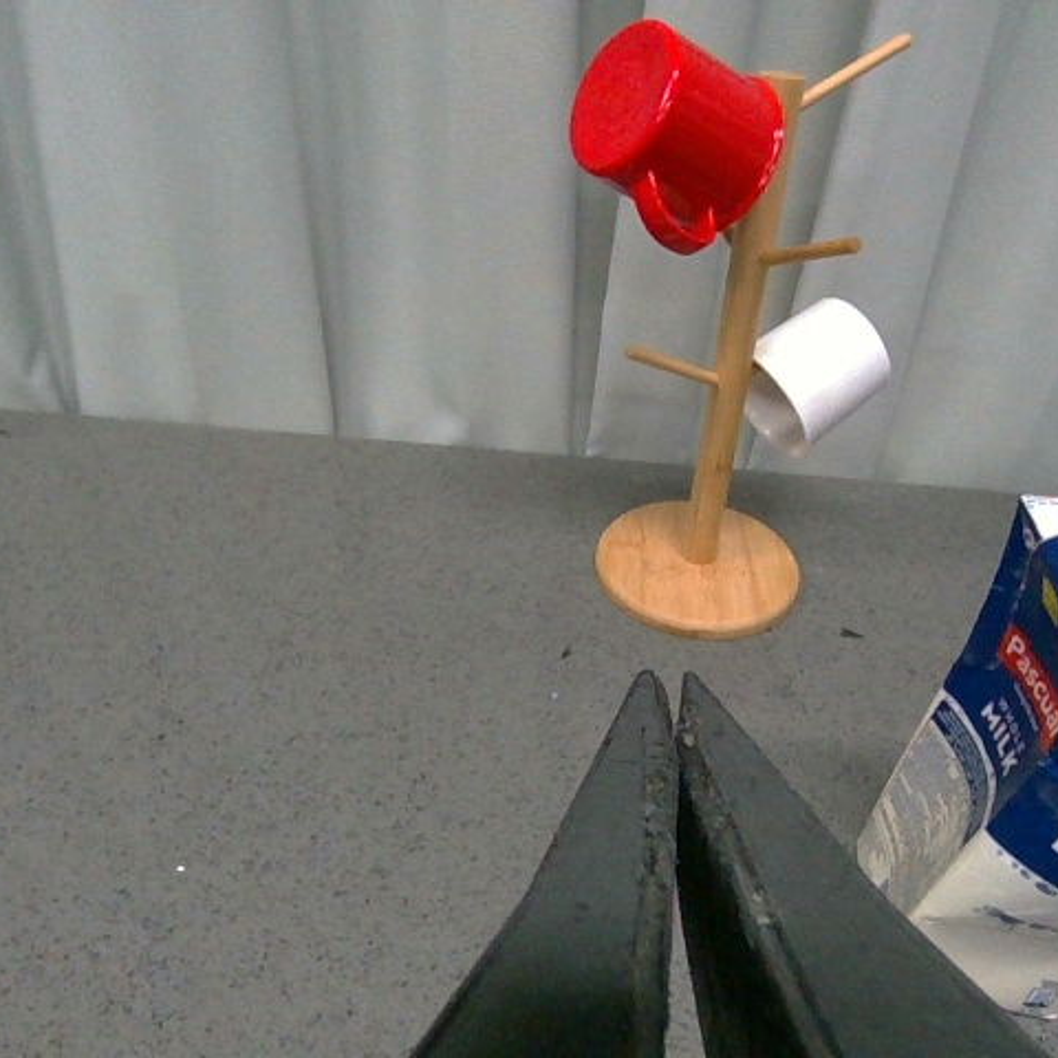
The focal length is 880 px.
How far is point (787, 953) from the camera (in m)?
0.061
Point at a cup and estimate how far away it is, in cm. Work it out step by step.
Pixel: (823, 362)
Endpoints: (751, 423), (868, 322)
Apparent size = sqrt((868 - 751)^2 + (423 - 322)^2) = 155 px
Actual size: about 9.0 cm
Distance from the camera = focal length * actual size / apparent size = 880 * 9.0 / 155 = 51.1 cm
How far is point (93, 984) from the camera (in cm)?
32.9
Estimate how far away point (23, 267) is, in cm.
63.8
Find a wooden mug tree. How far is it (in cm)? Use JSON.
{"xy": [695, 567], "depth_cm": 55.1}
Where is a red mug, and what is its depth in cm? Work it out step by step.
Pixel: (679, 131)
Endpoints: (599, 50), (754, 201)
Apparent size = sqrt((754 - 599)^2 + (201 - 50)^2) = 216 px
Actual size: about 9.3 cm
Distance from the camera = focal length * actual size / apparent size = 880 * 9.3 / 216 = 37.9 cm
